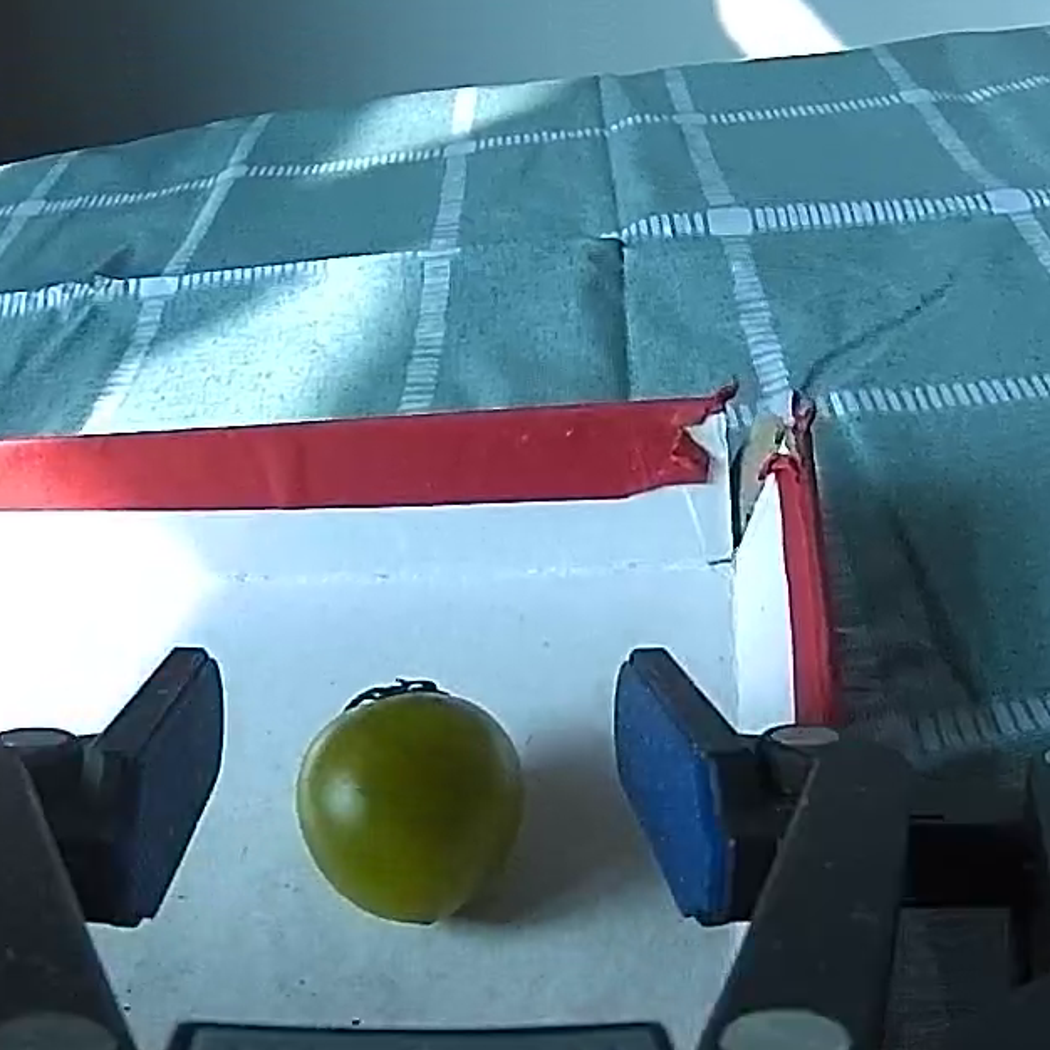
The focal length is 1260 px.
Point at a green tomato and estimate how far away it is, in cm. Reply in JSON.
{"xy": [410, 799], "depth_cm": 17.0}
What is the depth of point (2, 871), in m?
0.073
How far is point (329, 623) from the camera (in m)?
0.245
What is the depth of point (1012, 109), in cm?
42.3
